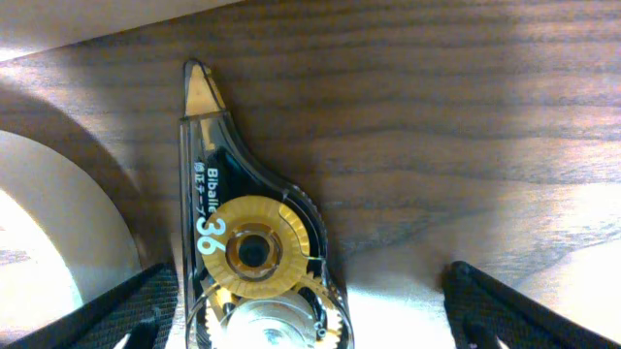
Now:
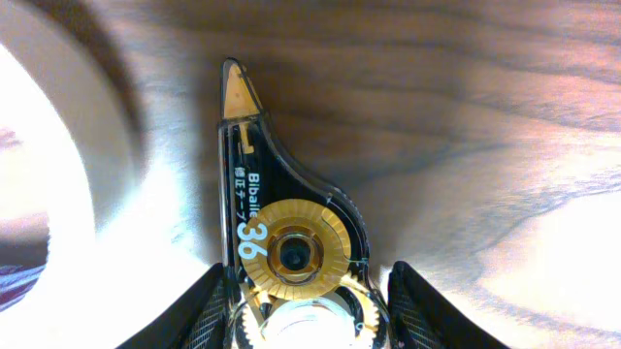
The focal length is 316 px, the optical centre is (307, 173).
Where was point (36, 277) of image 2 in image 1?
out of view
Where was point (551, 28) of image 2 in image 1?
[495, 95]
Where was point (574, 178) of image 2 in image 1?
[559, 229]
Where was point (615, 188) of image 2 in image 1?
[607, 234]
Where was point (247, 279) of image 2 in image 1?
moved
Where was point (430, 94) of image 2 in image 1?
[392, 168]
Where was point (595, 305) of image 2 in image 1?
out of view
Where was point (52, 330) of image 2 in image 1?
out of view
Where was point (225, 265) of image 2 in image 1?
on the gripper
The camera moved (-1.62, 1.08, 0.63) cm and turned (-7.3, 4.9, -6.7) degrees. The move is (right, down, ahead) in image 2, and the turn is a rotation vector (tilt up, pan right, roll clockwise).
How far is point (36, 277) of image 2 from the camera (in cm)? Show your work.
In image 1: out of view, so can't triangulate
Depth ≈ 10.2 cm
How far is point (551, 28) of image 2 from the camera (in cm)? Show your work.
In image 1: (495, 95)
Lens distortion: small
Corrected for the turn = (495, 95) rotated by (7.3, -4.9, 6.7) degrees = (476, 77)
Shift in x = 476 - 551 = -75 px
Pixels from centre = 476 - 307 = 169 px
Depth = (focal length × move right - pixels from centre × move ahead) / shift = (316 × (-1.62) - 169 × 0.63) / (-75) = (-511.92 - 106.47) / (-75) = -618.39 / (-75) = 8.2 cm
